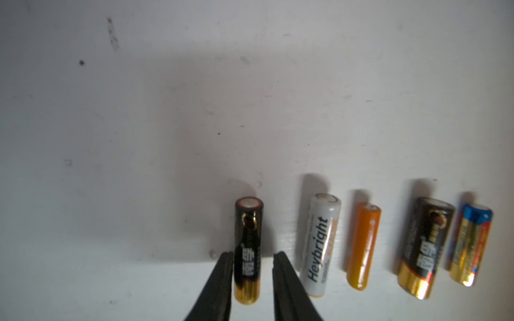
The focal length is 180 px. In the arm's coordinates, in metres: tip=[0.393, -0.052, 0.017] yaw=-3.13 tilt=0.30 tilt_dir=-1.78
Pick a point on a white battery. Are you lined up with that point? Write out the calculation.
White battery: pixel (322, 244)
Spot straight below the gripper: (255, 259)
Error right in the picture ≈ 0.031 m
Error up in the picture ≈ 0.013 m
Picture right, in the arm's axes = (cos(yaw), sin(yaw)) = (cos(-3.13), sin(-3.13)) = (-1.000, -0.012)
Picture up, in the arm's axes = (-sin(yaw), cos(yaw)) = (0.012, -1.000)
Move = error right * picture right + error up * picture up = 0.031 * (-1.000, -0.012) + 0.013 * (0.012, -1.000) = (-0.031, -0.013) m
Target = tip + move = (0.393, -0.052) + (-0.031, -0.013) = (0.362, -0.065) m
Length of the move = sqrt((-0.031)^2 + (-0.013)^2) = 0.034 m
Lined up (within 0.02 m)? 0.034 >= 0.02, so no
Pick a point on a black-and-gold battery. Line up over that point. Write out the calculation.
Black-and-gold battery: pixel (248, 249)
Spot straight below the gripper: (255, 259)
Error right in the picture ≈ -0.004 m
Error up in the picture ≈ 0.012 m
Picture right, in the arm's axes = (cos(yaw), sin(yaw)) = (cos(-3.13), sin(-3.13)) = (-1.000, -0.012)
Picture up, in the arm's axes = (-sin(yaw), cos(yaw)) = (0.012, -1.000)
Move = error right * picture right + error up * picture up = -0.004 * (-1.000, -0.012) + 0.012 * (0.012, -1.000) = (0.004, -0.012) m
Target = tip + move = (0.393, -0.052) + (0.004, -0.012) = (0.397, -0.064) m
Length of the move = sqrt(0.004^2 + (-0.012)^2) = 0.013 m
Already lined up (within 0.02 m)? 0.013 < 0.02, so yes
